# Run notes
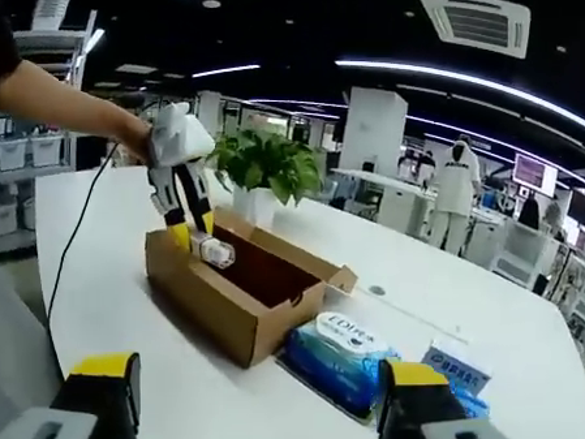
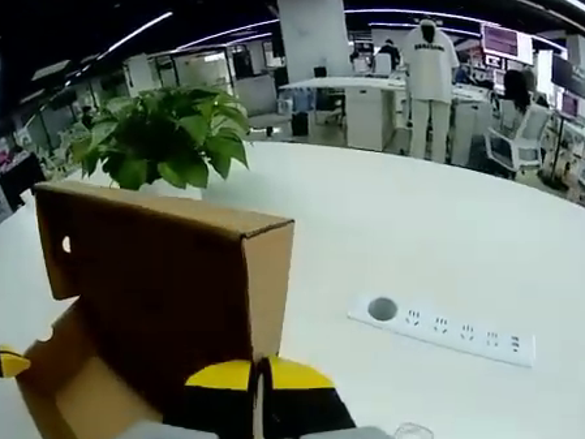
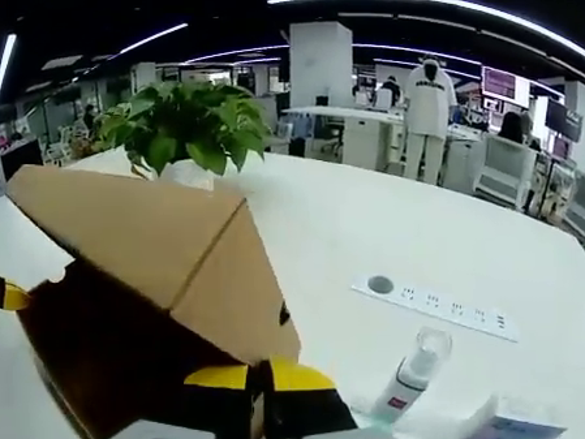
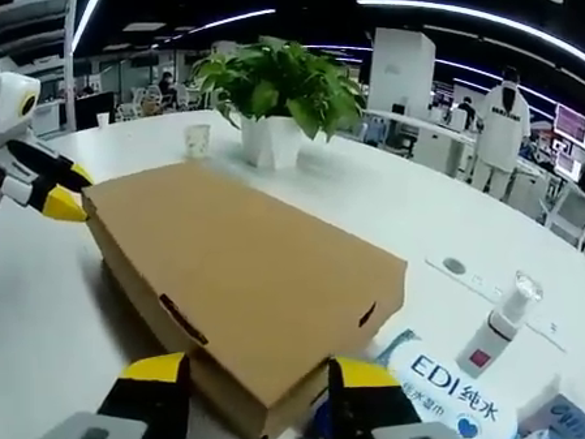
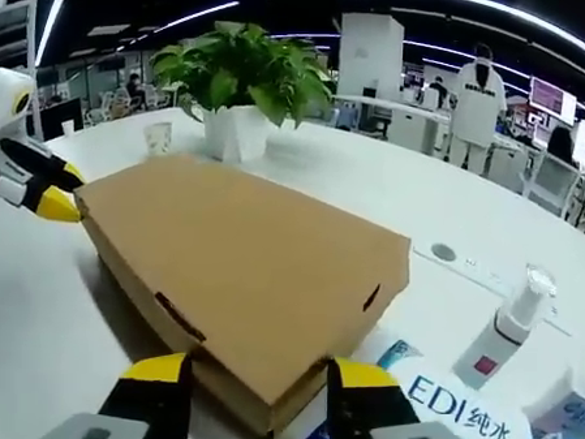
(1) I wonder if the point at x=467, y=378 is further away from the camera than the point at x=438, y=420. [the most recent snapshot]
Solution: Yes
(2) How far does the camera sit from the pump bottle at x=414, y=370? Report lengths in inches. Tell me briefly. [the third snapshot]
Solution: Its depth is about 6.5 inches.
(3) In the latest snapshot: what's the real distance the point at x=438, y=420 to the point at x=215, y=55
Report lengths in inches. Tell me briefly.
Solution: Straight line: 22.3 inches.
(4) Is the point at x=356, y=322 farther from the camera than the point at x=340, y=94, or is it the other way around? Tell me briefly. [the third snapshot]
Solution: The farther one is the point at x=340, y=94.
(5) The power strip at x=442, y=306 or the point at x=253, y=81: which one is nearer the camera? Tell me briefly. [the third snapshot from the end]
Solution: The power strip at x=442, y=306 is closest.
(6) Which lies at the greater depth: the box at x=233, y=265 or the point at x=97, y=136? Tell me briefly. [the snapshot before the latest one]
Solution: It would be the point at x=97, y=136.
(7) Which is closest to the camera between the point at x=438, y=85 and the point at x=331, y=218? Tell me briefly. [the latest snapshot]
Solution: Should be the point at x=331, y=218.
